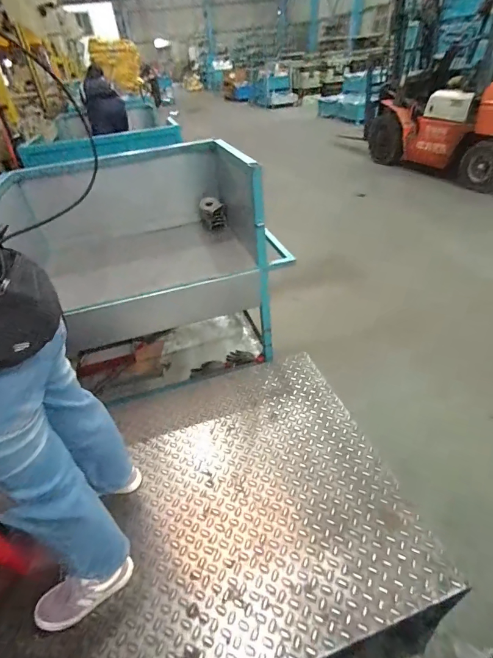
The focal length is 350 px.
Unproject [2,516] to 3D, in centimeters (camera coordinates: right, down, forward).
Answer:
(-47.1, 36.1, 67.8)

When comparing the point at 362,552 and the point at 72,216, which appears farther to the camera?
the point at 72,216

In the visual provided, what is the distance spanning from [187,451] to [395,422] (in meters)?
1.034

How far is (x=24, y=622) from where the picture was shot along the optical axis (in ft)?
3.088

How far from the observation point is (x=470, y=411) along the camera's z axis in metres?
1.405

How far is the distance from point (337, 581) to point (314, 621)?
113 millimetres

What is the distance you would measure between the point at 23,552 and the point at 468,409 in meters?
1.615

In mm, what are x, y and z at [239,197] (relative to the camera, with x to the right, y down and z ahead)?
(-34, -640, 1708)

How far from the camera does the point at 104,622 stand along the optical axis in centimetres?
92.1

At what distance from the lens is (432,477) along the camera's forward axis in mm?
1496

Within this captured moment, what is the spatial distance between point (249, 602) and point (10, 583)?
0.684 m

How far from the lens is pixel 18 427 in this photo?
611mm

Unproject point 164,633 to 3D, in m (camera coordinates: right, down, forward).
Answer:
(-0.209, 0.775, 0.894)

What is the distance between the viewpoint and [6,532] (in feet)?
3.128

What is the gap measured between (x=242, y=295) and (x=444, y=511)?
4.242 feet

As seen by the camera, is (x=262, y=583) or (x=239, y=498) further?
(x=239, y=498)

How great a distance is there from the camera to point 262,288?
1611 mm

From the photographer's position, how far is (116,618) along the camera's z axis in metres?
0.928

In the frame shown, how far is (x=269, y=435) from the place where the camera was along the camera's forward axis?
4.359 feet

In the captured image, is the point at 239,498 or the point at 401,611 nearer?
the point at 401,611

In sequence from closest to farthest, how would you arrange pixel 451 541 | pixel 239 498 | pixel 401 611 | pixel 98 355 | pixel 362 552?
1. pixel 401 611
2. pixel 362 552
3. pixel 239 498
4. pixel 451 541
5. pixel 98 355

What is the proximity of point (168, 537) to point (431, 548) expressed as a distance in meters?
0.779

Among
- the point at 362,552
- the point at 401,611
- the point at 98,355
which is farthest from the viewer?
the point at 98,355
